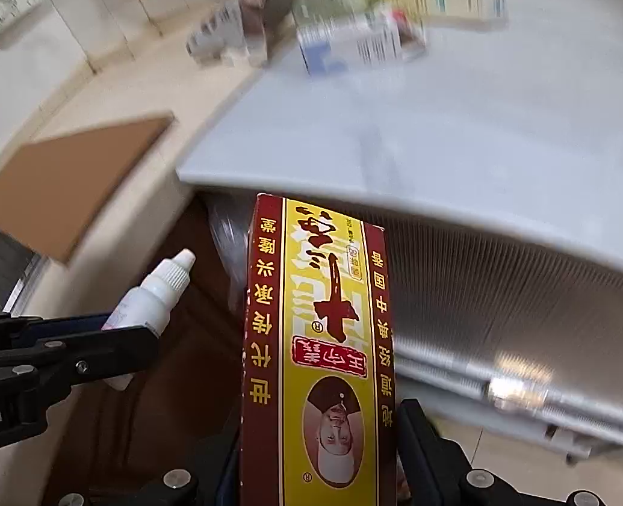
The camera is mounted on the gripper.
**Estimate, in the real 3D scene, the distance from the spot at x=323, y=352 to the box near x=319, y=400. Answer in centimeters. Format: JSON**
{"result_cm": 1.5}

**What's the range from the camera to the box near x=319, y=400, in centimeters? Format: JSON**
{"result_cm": 10.2}

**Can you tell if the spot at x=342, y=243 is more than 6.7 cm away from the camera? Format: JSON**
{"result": true}

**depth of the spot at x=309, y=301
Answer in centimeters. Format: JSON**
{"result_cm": 11.6}

